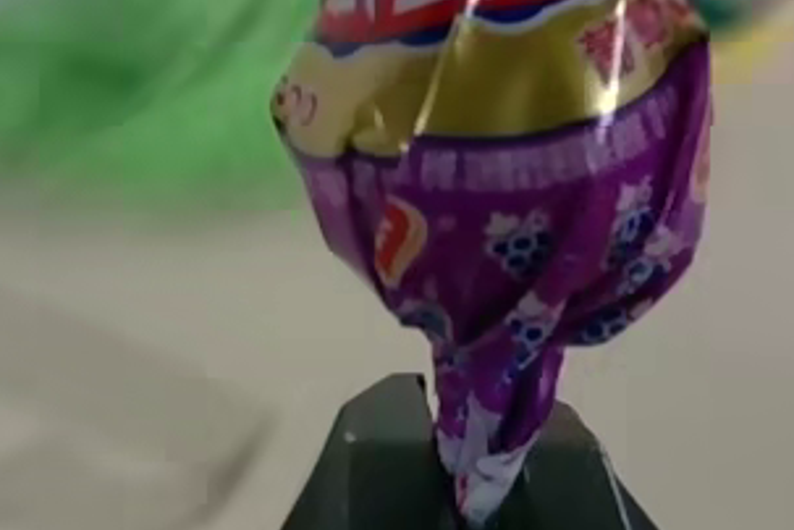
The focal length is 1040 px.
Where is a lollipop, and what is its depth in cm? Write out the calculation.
Pixel: (493, 101)
Opposite edges: (354, 268), (708, 91)
Apparent span = √((708 − 354)² + (268 − 91)²) = 396 px
Actual span ≈ 2.7 cm
Depth = focal length × actual span / apparent span = 1040 × 2.7 / 396 = 7.1 cm
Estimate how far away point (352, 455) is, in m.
0.075
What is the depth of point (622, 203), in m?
0.067
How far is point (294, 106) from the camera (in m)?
0.077
